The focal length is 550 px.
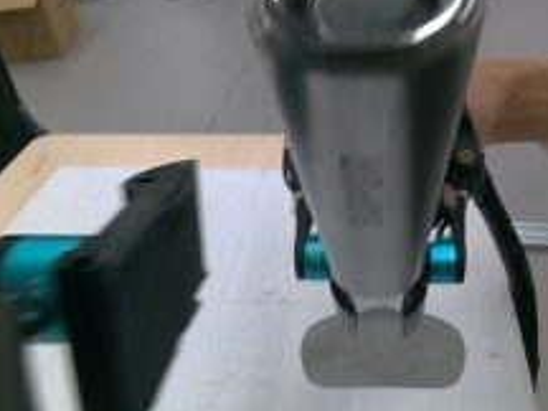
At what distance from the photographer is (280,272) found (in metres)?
0.51

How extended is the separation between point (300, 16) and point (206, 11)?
289.5 centimetres

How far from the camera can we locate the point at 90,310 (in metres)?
0.07

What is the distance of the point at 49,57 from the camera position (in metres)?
2.49

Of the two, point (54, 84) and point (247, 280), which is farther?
point (54, 84)

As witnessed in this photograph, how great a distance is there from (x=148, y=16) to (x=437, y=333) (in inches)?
112.66

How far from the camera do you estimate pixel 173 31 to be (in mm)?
2610

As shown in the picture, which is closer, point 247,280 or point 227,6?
point 247,280

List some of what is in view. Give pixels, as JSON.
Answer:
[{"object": "handle", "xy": [366, 133]}]

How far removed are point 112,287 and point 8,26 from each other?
266.2cm

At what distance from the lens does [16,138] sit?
143.0cm

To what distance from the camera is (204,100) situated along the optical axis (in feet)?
6.80

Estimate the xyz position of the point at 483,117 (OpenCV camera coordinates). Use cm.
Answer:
(11.2, -4.7, 28.2)

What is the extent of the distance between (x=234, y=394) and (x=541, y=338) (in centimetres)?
90.8

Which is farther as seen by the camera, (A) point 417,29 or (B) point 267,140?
(B) point 267,140

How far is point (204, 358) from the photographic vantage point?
1.476ft

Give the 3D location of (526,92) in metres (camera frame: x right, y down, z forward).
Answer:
(0.138, -0.062, 0.285)

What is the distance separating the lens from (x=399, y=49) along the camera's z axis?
0.08 metres
